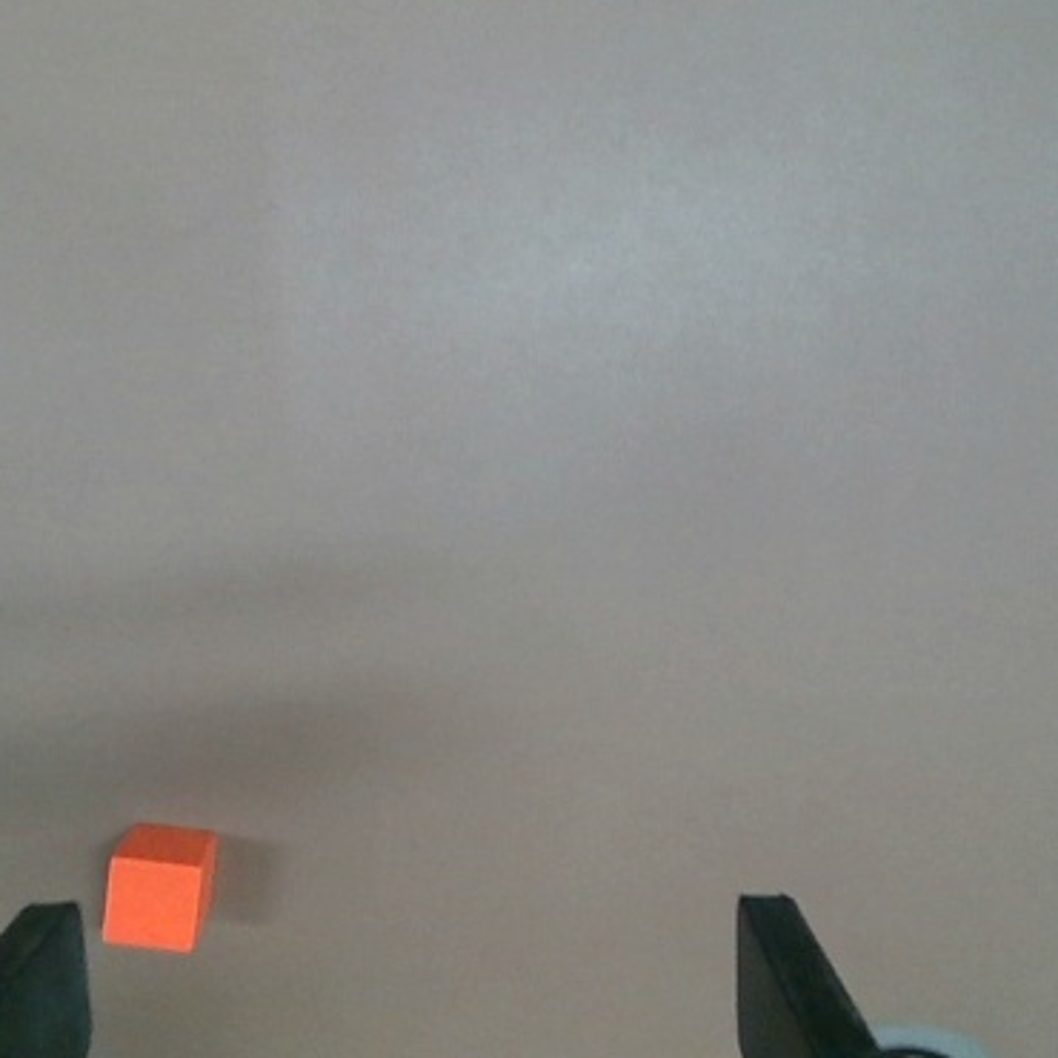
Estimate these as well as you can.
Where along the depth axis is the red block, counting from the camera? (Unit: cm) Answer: 59.8 cm
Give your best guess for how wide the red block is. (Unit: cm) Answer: 5.4 cm
